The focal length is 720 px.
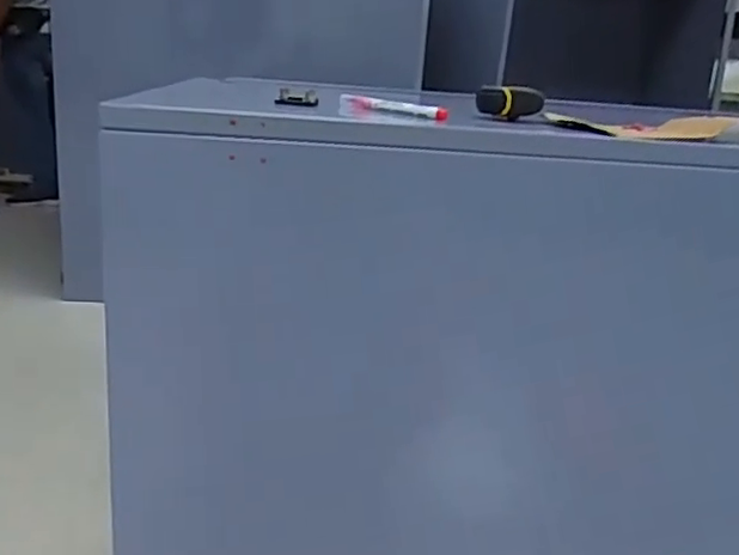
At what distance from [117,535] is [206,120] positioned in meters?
0.42

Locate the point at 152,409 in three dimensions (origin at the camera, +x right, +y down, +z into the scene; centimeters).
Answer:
(-21.3, 13.0, 70.6)

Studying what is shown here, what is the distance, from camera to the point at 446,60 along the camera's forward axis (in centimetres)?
267.8

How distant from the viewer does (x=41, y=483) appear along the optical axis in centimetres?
186.4

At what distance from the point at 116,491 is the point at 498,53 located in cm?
202.8

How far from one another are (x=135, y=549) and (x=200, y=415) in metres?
0.14

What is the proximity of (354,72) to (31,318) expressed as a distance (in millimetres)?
1439

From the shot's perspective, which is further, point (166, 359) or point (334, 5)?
point (334, 5)

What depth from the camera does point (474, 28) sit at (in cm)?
249.6

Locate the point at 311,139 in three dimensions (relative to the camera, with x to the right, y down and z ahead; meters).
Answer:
(-0.051, -0.121, 0.629)

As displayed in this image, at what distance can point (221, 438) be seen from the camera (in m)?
0.73

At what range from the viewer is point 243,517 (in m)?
0.72

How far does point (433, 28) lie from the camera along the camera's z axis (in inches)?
105.36

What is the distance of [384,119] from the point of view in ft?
2.34

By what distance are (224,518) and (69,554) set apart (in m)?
0.77

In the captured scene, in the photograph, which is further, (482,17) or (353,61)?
(353,61)

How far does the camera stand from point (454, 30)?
2.59 meters

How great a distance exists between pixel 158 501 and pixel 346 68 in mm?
2345

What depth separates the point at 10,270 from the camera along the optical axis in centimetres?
244.7

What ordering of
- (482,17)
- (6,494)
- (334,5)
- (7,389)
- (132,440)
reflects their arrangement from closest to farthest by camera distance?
(132,440) < (6,494) < (7,389) < (482,17) < (334,5)

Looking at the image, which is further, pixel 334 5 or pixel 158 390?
pixel 334 5

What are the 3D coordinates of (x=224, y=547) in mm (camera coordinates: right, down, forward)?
(-144, 267, 714)

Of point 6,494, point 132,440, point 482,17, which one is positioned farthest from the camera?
point 482,17
